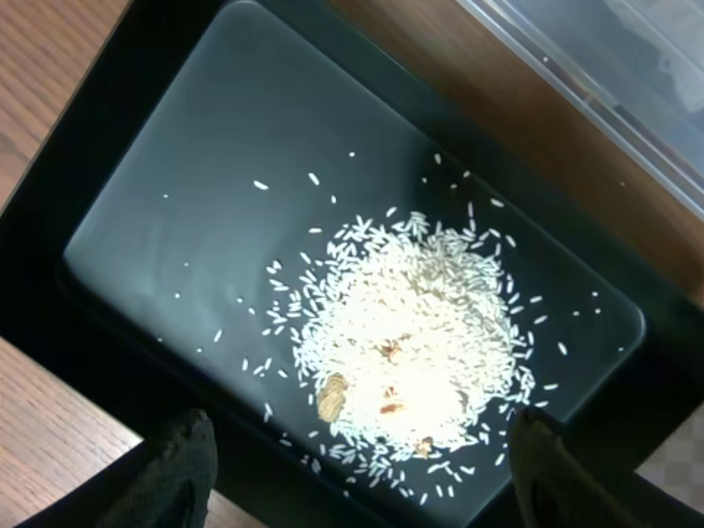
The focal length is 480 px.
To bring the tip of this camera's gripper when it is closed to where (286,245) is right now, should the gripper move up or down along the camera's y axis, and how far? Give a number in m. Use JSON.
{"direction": "up", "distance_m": 0.043}

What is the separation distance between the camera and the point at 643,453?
193 millimetres

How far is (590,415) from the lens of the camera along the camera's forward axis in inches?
8.98

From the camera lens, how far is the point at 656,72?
0.190m

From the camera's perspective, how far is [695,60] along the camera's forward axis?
183mm

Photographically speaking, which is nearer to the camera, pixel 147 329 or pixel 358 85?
pixel 358 85

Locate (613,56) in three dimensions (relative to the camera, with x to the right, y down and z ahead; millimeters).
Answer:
(107, -85, 192)

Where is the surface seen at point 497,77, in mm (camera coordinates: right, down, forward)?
(64, -83, 209)

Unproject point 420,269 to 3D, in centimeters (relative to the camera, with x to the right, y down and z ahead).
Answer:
(3.1, 0.2, 21.9)

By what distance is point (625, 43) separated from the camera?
0.188 meters

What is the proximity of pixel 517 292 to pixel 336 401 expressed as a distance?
0.101 meters

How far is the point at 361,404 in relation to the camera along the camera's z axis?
234mm

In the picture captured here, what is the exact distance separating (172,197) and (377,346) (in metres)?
0.120

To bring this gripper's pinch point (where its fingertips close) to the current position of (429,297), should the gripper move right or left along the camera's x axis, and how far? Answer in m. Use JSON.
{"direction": "right", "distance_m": 0.035}

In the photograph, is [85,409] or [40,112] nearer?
[40,112]

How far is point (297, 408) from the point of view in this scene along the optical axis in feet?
0.785

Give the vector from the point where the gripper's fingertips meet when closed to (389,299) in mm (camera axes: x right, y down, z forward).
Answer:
(17, -17, 127)

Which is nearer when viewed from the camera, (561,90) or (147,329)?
(561,90)

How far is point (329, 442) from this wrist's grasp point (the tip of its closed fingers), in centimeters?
15.7

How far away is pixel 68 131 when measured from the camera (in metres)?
0.189

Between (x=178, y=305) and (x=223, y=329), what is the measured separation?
2.5 centimetres

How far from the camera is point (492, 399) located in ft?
0.760

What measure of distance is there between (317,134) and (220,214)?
5.9 centimetres

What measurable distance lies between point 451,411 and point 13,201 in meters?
0.211

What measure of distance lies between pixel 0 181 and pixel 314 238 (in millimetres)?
157
